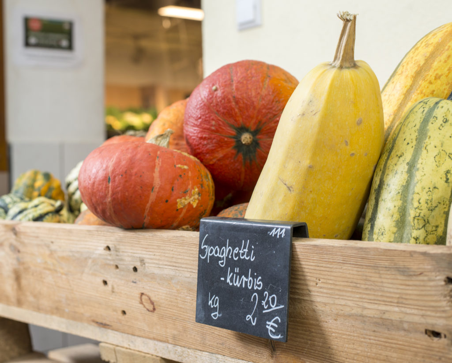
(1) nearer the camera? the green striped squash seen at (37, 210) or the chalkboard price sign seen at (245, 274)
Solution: The chalkboard price sign is nearer.
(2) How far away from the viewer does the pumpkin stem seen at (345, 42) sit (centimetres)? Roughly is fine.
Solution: Close to 77 cm.
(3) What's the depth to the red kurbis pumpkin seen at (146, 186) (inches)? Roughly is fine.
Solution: About 32 in from the camera.
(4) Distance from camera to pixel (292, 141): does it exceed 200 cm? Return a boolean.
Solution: false
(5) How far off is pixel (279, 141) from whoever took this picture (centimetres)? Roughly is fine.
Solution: About 78 cm from the camera.
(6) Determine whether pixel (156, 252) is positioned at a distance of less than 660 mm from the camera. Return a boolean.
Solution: false
